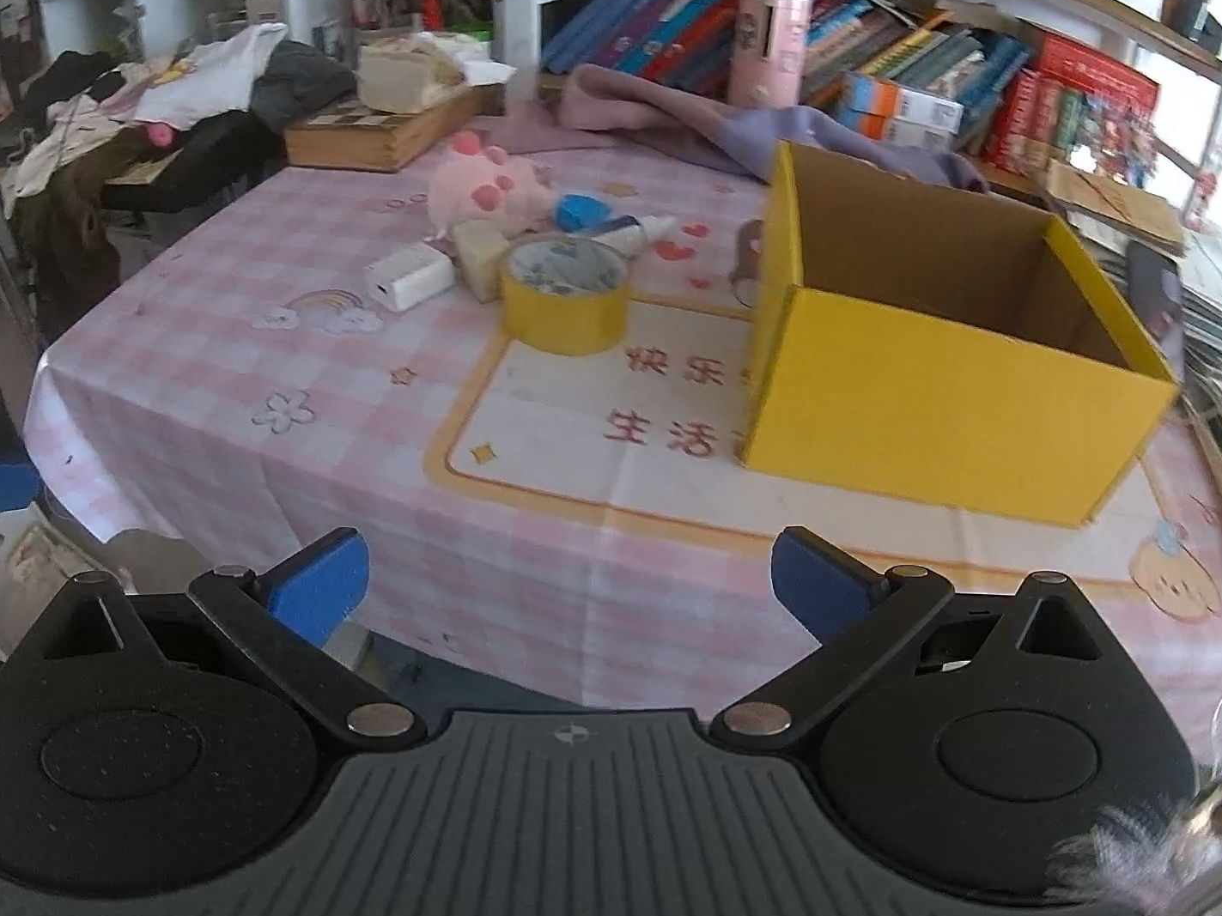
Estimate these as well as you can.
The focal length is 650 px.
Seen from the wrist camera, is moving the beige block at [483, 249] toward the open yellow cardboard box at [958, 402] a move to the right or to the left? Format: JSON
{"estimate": "right"}

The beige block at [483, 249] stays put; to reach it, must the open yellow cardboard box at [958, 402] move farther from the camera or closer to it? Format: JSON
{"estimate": "farther"}

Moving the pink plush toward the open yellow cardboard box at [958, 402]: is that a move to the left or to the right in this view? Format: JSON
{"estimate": "right"}

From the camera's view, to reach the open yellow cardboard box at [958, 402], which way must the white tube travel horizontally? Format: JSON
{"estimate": "right"}

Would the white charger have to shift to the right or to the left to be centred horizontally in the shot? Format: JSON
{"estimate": "right"}

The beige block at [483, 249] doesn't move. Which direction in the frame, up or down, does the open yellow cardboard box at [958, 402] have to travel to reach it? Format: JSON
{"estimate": "up"}

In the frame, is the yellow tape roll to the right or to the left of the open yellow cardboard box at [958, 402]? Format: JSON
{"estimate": "left"}

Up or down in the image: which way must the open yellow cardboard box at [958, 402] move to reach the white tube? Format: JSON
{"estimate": "up"}

